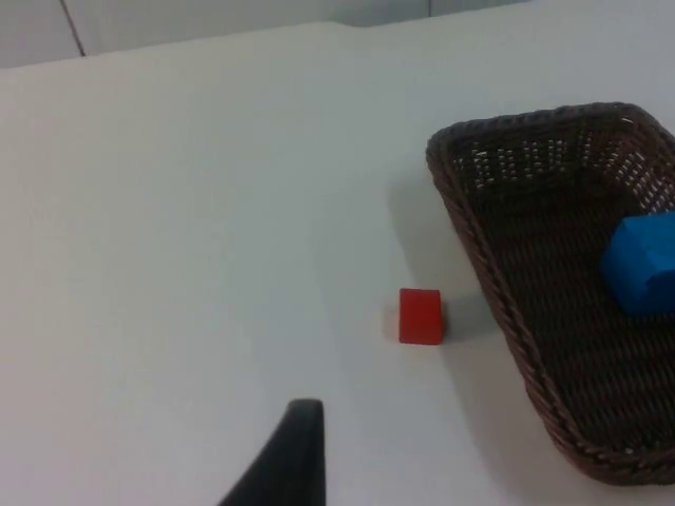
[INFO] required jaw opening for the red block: 2.8 centimetres
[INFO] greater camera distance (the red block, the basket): the basket
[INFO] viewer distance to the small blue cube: 43.4 centimetres
